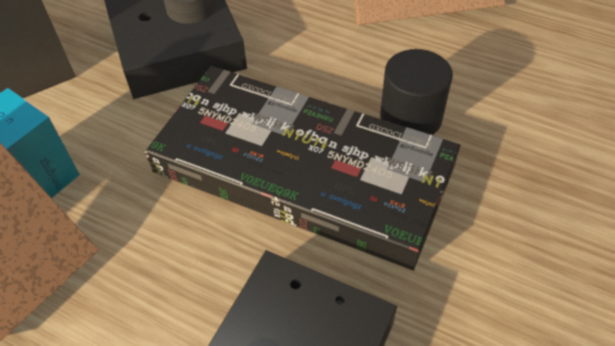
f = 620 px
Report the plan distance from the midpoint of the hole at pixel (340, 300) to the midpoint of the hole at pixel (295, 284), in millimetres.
23 mm
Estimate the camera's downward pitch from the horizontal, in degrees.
53 degrees
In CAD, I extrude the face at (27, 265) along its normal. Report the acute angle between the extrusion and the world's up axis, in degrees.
50 degrees
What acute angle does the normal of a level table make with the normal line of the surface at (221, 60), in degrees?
90 degrees
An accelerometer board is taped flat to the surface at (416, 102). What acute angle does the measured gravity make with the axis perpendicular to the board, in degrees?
90 degrees
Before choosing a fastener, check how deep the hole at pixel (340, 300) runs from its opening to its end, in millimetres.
5 mm
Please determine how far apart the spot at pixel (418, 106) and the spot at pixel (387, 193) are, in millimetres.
58 mm
